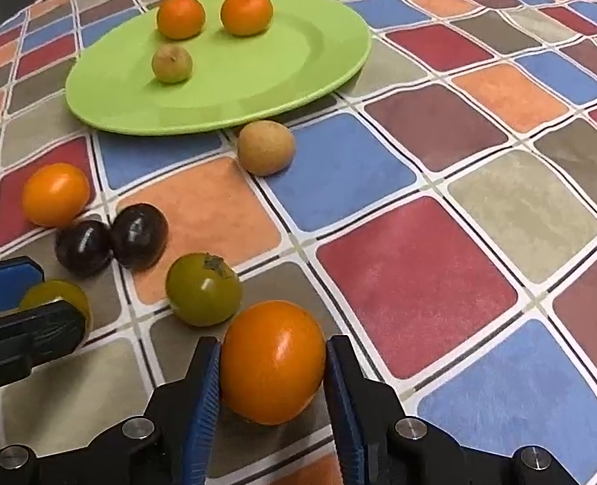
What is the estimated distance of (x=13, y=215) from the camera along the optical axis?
0.200 meters

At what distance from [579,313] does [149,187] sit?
0.209 m

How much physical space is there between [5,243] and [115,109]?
3.97 inches

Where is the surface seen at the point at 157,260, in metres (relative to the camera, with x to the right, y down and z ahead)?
(-0.060, 0.008, 0.176)

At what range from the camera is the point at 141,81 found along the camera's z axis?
0.264 meters

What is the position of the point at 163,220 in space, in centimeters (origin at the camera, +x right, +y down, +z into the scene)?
(-5.6, -0.9, 17.1)

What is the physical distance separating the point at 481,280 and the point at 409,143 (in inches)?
3.45

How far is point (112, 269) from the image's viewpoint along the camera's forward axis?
0.571 feet

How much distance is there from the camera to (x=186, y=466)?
0.069 metres

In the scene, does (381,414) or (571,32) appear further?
(571,32)

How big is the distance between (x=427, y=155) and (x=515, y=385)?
123 millimetres

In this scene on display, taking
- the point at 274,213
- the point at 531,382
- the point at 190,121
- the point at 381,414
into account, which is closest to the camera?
the point at 381,414

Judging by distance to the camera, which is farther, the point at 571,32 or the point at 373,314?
the point at 571,32

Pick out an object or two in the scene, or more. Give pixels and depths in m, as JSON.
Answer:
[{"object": "orange tomato", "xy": [272, 371], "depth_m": 0.102}]

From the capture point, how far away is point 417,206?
189 millimetres

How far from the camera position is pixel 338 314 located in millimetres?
158

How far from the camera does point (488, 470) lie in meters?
0.069

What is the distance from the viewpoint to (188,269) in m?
0.146
